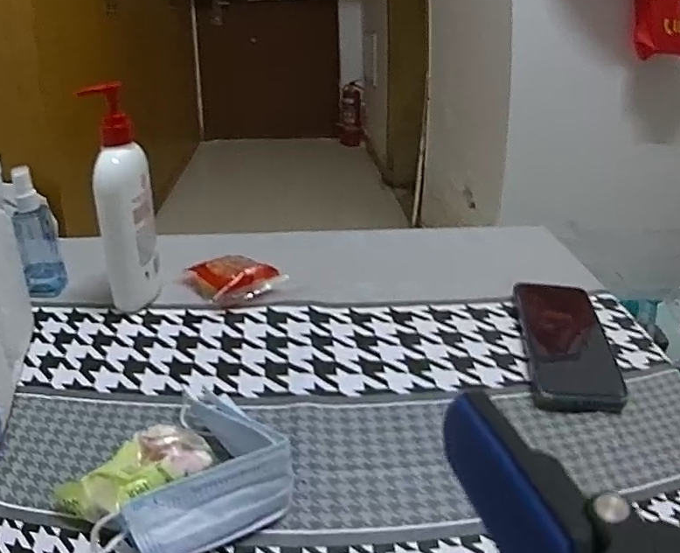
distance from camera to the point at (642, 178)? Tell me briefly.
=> About 1429 millimeters.
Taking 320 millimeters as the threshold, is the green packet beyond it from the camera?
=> No
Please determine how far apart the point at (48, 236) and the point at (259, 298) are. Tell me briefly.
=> approx 212 millimeters
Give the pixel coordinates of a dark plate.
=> I can't spot any dark plate.
